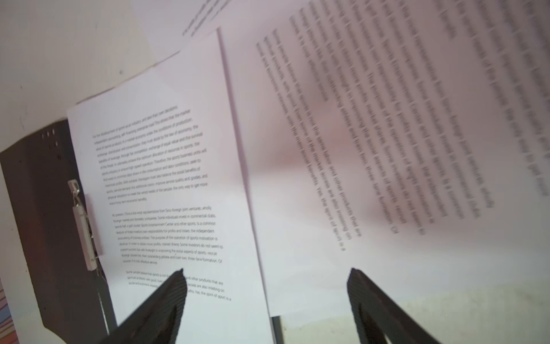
Operator: By how much does the camera's distance to the surface at x=168, y=234 exceed its distance to the surface at x=377, y=80?
[A] 0.05 metres
[B] 0.03 metres
[C] 0.08 metres
Robot: C
Operator: From the surface at x=168, y=234, how far is the surface at x=465, y=70?
[A] 0.24 metres
[B] 0.38 metres
[C] 0.60 metres
Robot: A
Operator: Need depth of the surface at x=204, y=225 from the camera.
[A] 0.17 metres
[B] 0.08 metres
[C] 0.04 metres
[D] 0.37 metres
Robot: A
Operator: Which of these is closer to the viewer: the surface at x=465, y=70 or the surface at x=265, y=74?
[A] the surface at x=465, y=70
[B] the surface at x=265, y=74
Robot: A
Operator: camera to the surface at x=324, y=28 distance pls
[A] 0.20 metres
[B] 0.12 metres
Robot: B
Operator: Is the surface at x=350, y=180 more distant from the camera than 0.077 metres?
[A] No
[B] Yes
Robot: B
